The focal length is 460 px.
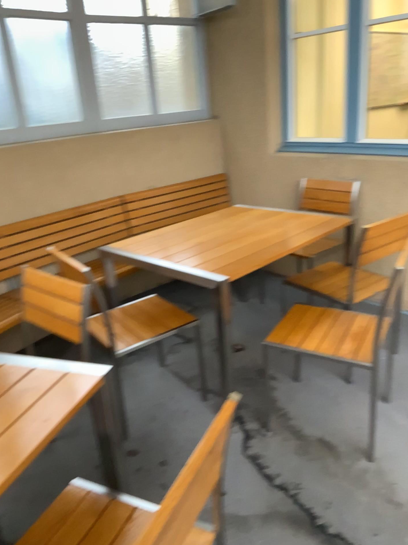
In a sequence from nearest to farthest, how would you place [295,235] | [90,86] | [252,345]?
1. [295,235]
2. [252,345]
3. [90,86]

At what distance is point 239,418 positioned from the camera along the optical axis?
87.6 inches

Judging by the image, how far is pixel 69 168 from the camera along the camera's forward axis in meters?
3.17

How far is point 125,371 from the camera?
8.71 feet

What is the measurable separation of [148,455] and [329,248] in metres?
1.61

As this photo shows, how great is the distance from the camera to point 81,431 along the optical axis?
218 centimetres

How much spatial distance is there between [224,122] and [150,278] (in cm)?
145

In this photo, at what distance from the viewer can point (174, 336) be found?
3070mm

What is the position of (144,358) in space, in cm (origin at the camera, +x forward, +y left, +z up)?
(282, 36, -52)

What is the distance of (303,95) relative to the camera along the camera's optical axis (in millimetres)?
4040

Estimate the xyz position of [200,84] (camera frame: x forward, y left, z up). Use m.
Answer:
(3.93, 0.03, 1.61)

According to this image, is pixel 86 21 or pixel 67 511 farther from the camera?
pixel 86 21

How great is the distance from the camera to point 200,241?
245cm

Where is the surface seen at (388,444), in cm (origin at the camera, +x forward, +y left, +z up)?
(198, -78, -73)

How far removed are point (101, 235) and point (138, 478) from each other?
1.90m

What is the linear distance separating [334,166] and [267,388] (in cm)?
168

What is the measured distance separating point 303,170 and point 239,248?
1411 mm

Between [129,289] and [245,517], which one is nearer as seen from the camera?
[245,517]

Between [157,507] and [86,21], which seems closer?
[157,507]

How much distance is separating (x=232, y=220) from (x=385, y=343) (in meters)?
1.13

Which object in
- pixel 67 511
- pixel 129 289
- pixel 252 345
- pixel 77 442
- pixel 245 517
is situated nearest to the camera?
pixel 67 511

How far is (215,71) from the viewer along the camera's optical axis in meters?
3.78

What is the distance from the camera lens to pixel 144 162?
3625 millimetres
